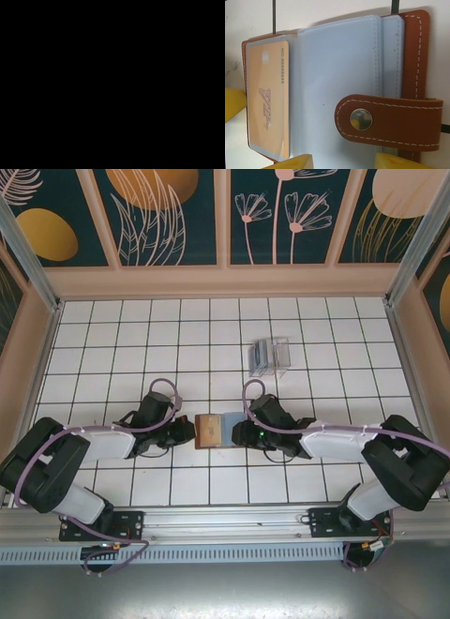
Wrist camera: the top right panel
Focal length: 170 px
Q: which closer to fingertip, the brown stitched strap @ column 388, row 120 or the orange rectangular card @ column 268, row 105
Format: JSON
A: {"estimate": "brown stitched strap"}
